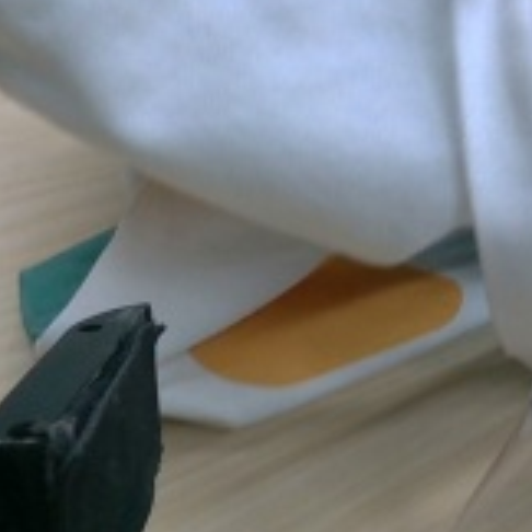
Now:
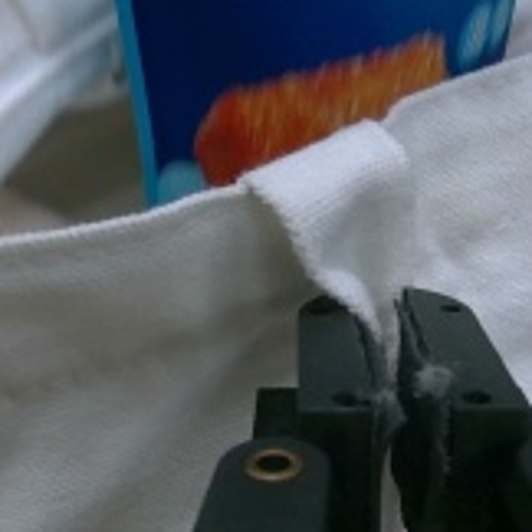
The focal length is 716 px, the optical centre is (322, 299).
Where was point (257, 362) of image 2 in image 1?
hidden
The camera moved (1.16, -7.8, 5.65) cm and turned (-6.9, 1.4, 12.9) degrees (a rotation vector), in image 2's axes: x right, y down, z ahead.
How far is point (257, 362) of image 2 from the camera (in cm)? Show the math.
In image 1: hidden, so can't triangulate
Depth by eye ≈ 12.8 cm
